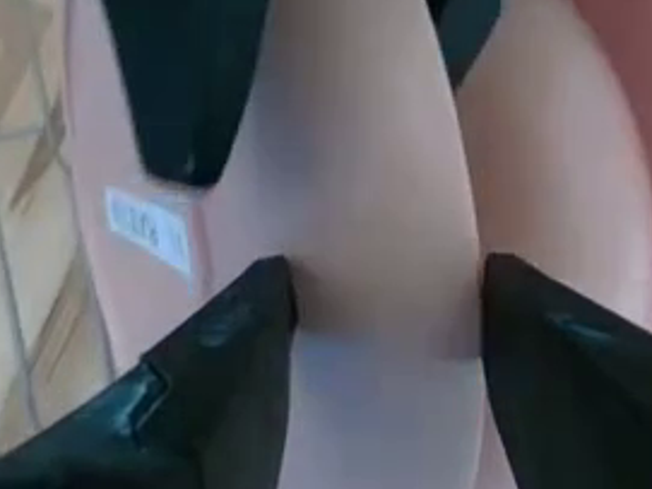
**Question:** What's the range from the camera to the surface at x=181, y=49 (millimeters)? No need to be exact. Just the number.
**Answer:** 74

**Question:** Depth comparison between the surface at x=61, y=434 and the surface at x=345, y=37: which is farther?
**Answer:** surface at x=345, y=37

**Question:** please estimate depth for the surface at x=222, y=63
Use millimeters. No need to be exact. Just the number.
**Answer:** 76

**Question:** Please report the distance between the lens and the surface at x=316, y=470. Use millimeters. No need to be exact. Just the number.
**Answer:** 123

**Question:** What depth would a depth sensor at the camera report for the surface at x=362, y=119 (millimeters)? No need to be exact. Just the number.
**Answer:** 97

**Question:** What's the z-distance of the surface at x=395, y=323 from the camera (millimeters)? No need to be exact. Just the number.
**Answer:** 107

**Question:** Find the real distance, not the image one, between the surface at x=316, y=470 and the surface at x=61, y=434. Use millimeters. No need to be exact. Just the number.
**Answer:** 66

